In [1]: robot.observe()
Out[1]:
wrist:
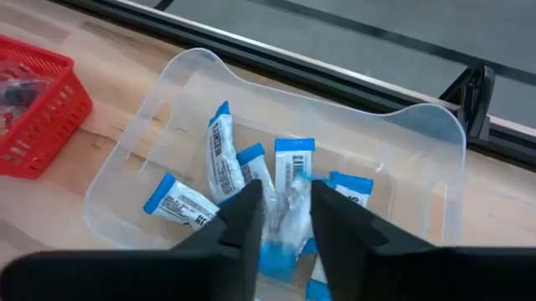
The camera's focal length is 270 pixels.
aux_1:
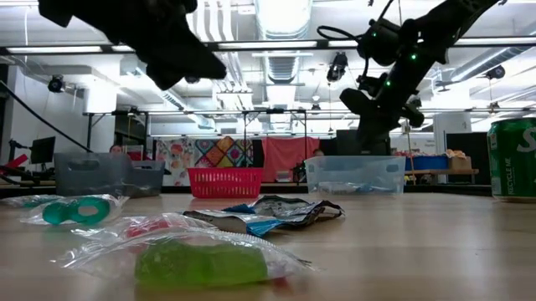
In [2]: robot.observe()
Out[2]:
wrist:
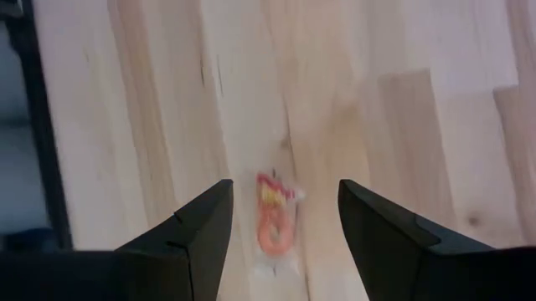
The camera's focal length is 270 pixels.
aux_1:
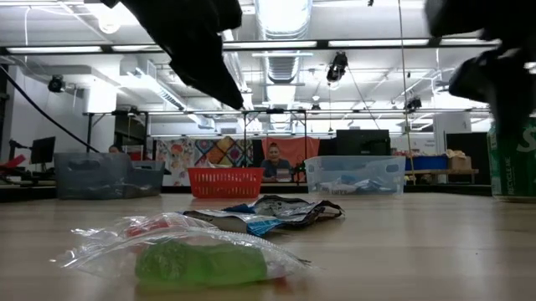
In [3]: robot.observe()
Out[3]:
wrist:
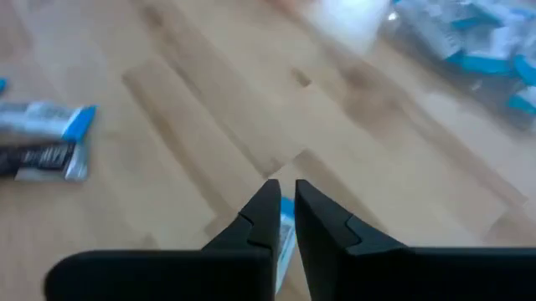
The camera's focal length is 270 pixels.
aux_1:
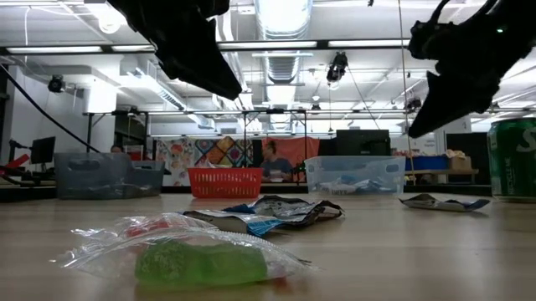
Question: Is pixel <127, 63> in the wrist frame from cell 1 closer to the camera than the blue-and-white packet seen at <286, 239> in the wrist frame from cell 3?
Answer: no

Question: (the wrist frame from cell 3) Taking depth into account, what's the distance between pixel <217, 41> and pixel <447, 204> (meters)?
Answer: 0.236 m

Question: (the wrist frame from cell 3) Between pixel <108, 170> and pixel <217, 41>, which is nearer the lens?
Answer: pixel <108, 170>

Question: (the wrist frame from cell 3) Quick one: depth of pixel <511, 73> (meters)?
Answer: 0.221 m

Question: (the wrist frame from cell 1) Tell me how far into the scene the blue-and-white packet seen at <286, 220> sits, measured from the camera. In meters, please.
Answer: 0.195 m

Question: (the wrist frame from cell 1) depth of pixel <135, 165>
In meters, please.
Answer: 0.248 m

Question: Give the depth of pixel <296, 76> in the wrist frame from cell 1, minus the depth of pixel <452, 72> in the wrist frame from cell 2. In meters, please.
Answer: 0.107 m

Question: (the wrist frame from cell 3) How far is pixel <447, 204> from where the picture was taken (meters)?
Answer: 0.198 m

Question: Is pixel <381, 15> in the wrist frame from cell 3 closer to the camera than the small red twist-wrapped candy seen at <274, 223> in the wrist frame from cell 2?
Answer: no

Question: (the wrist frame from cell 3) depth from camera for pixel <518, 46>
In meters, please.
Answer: 0.226 m

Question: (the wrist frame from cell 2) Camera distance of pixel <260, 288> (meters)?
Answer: 0.184 m

